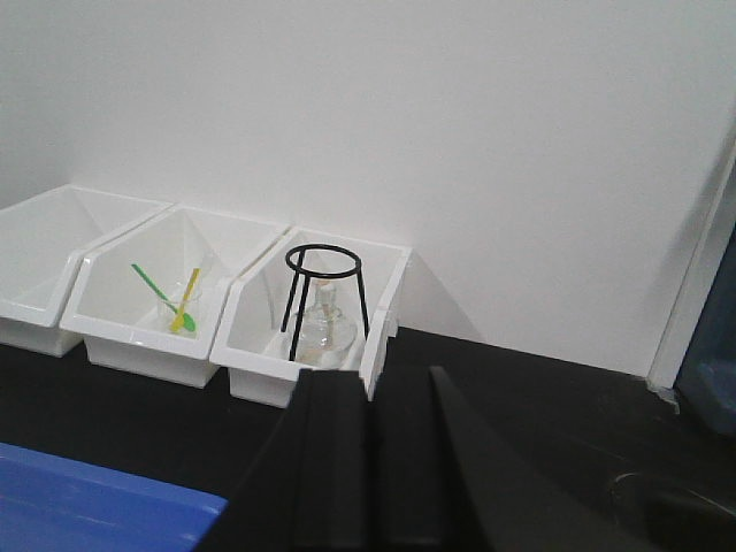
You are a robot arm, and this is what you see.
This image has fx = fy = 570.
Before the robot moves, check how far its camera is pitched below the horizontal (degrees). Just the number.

25

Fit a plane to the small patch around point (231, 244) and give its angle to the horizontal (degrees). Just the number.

86

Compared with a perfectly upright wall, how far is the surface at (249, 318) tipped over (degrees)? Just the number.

4

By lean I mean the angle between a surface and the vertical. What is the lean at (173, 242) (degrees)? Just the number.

8

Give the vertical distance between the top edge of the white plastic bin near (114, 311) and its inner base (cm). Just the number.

9.9

